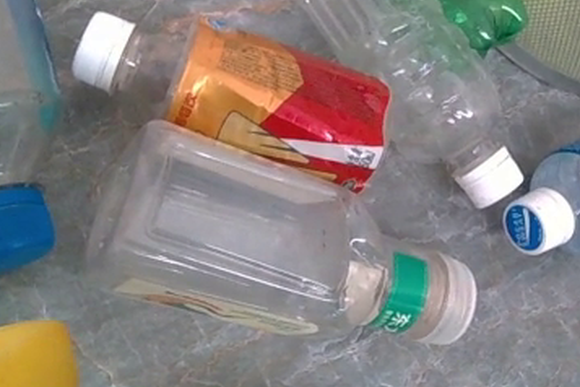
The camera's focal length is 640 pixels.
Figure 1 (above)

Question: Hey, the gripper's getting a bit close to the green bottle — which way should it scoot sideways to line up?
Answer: right

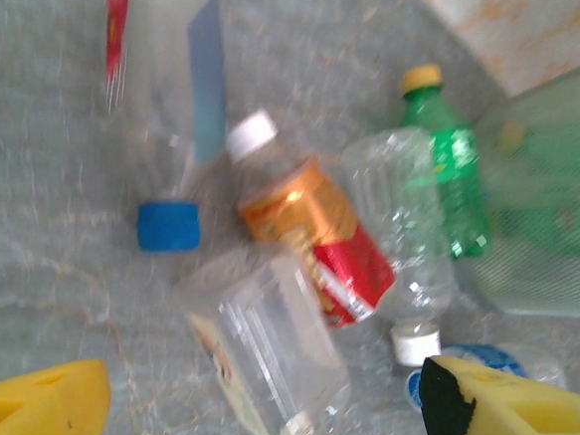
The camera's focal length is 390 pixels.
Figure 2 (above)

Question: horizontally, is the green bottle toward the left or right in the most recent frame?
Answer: right

